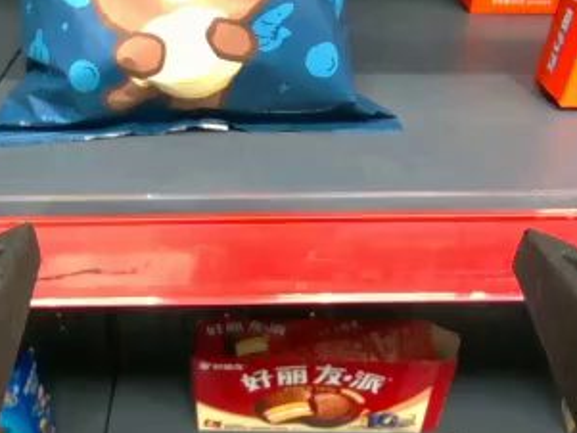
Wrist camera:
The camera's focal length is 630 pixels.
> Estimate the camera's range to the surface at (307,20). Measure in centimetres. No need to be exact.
32 cm
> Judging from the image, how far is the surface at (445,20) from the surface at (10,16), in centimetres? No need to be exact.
33 cm
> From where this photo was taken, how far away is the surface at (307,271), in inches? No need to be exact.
11 in
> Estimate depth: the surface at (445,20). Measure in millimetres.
498 mm
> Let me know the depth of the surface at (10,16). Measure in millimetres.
477 mm
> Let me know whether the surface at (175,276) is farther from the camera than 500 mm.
no
